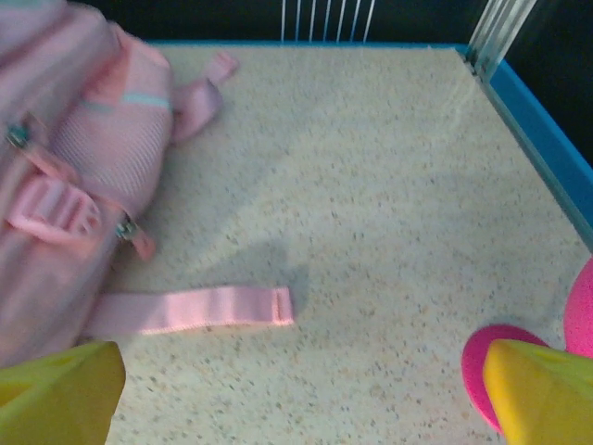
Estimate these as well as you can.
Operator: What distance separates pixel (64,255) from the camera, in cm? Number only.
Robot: 19.0
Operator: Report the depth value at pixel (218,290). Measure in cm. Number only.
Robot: 24.4
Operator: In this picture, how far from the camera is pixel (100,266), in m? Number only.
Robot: 0.208
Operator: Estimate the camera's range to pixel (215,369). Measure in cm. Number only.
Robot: 22.5
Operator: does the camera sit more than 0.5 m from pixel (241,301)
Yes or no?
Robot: no
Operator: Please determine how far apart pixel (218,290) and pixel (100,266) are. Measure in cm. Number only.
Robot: 7.3
